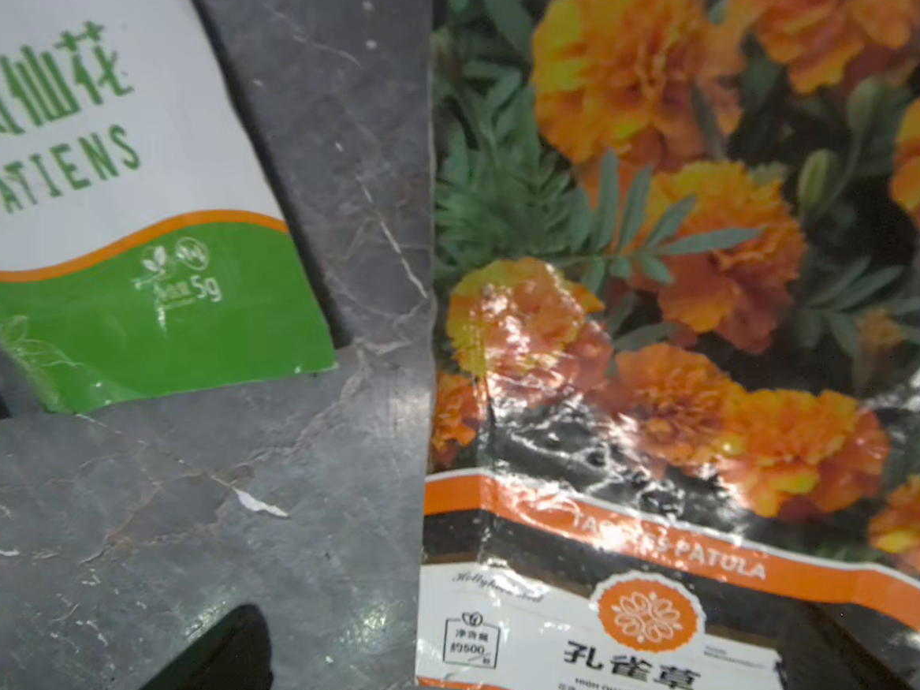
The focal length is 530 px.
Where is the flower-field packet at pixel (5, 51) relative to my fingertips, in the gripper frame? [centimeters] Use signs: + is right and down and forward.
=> -10.3, -8.7, 5.1
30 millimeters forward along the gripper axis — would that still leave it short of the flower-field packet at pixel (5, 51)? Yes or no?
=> yes
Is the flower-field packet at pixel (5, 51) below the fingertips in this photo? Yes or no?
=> no
